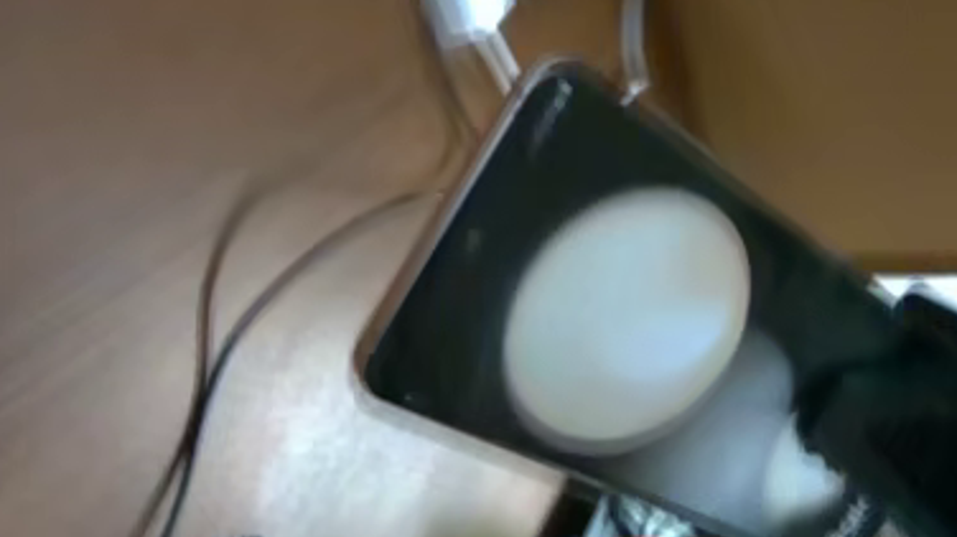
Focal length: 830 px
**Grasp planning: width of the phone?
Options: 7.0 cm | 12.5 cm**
7.0 cm

